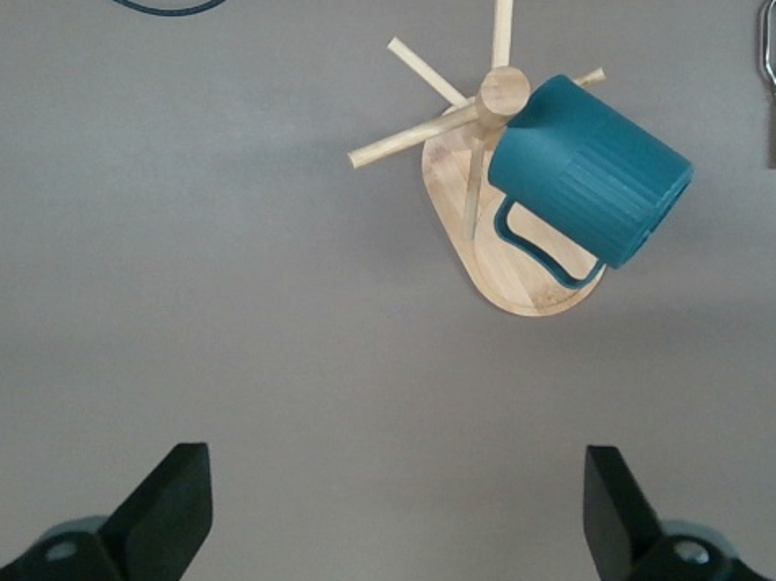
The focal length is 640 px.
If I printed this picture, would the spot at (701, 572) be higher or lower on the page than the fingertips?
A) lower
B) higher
A) lower
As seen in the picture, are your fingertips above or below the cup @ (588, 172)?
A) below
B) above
A) below
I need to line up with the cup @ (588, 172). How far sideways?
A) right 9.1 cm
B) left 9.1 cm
A) right 9.1 cm
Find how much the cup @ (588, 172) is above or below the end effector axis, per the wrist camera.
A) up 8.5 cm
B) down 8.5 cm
A) up 8.5 cm
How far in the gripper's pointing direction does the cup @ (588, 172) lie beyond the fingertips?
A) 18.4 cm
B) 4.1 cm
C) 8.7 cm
A) 18.4 cm
